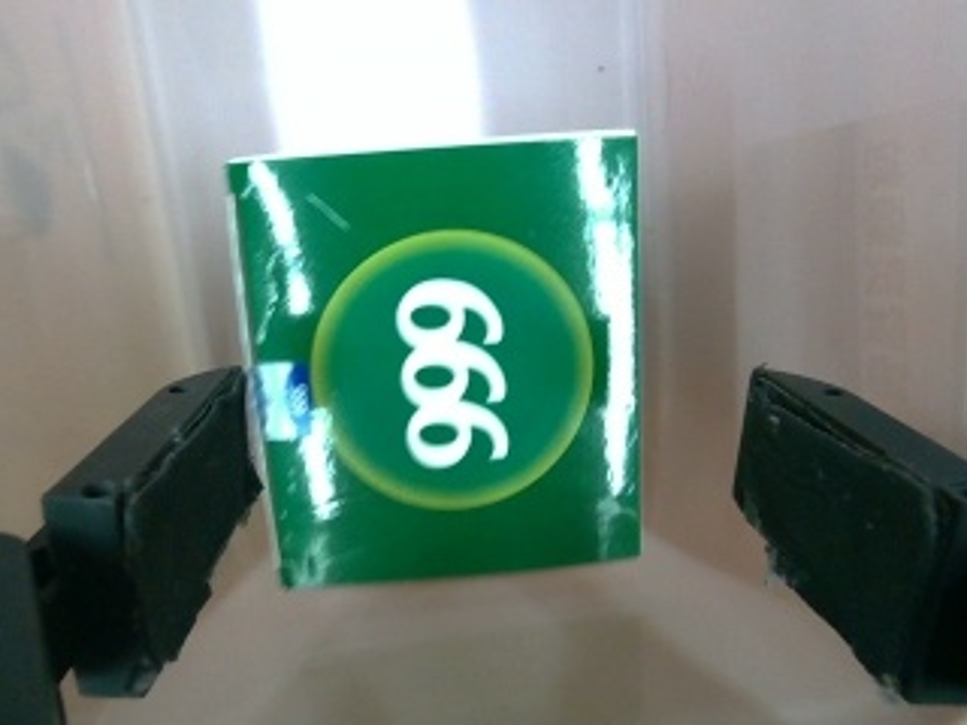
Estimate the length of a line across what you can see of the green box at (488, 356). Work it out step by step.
Physical size: about 5.1 cm
Edges: (255, 374), (635, 345)
Apparent size = sqrt((635 - 255)^2 + (374 - 345)^2) = 381 px
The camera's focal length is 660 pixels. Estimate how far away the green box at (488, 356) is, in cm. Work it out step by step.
Depth = focal length * physical size / apparent size = 660 * 5.1 / 381 = 8.8 cm
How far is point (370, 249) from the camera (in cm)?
8.5
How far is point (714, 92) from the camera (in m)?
0.191
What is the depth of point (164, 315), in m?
0.199
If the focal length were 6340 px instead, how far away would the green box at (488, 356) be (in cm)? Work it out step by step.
Depth = focal length * physical size / apparent size = 6340 * 5.1 / 381 = 84.9 cm
